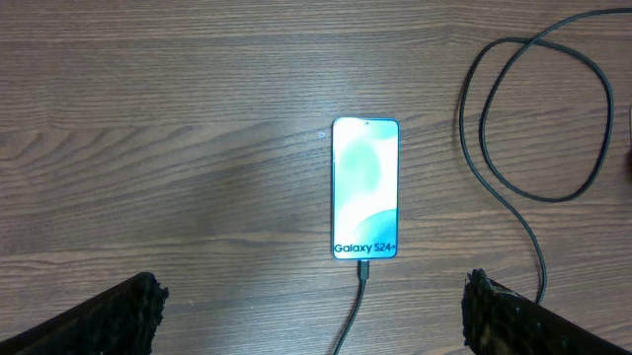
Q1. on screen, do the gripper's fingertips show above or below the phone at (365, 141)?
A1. below

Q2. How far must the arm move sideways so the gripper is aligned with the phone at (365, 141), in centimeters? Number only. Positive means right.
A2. 5.4

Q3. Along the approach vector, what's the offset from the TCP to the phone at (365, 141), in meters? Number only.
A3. 0.267

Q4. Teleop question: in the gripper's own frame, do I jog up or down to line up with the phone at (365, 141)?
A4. down

